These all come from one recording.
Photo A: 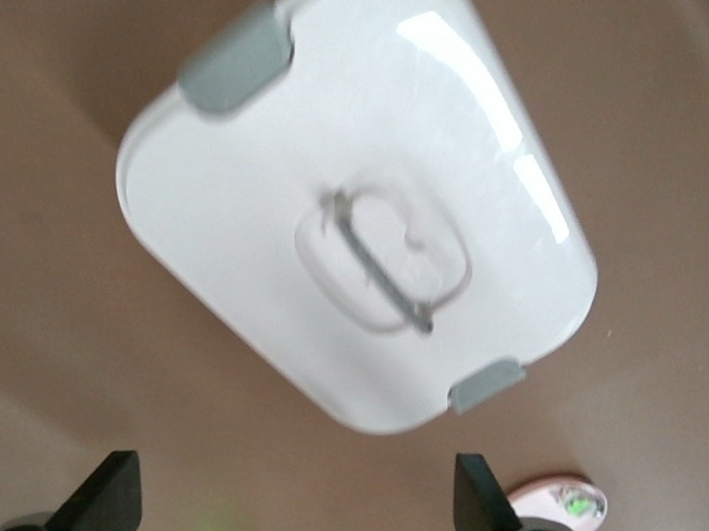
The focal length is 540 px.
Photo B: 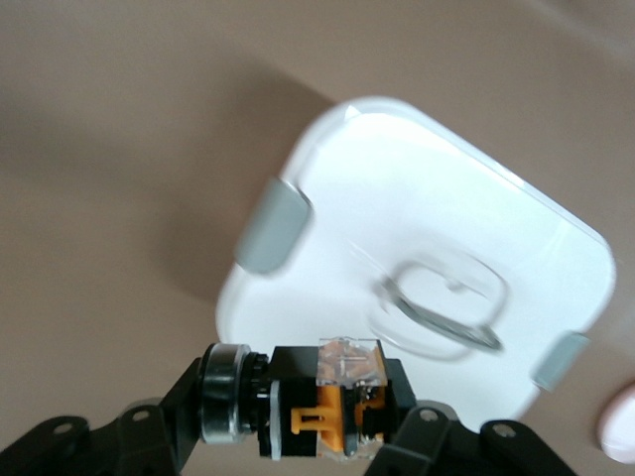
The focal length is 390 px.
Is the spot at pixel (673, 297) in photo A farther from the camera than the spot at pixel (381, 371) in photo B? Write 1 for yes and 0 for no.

1

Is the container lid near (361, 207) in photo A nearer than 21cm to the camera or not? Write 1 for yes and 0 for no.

0

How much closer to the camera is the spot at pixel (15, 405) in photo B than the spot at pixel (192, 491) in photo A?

24.8cm

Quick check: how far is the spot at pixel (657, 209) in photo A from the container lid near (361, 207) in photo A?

~37.8cm

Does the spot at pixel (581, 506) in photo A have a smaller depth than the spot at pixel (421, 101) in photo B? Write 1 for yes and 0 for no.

0

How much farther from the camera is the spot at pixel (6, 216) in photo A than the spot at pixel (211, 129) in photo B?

8.3cm

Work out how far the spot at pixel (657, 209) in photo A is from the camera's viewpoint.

~56.0cm

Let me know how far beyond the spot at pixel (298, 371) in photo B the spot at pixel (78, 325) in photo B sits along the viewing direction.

~28.9cm

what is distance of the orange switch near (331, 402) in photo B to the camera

~12.3cm

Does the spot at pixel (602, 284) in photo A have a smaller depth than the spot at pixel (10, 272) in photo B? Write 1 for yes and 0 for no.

0

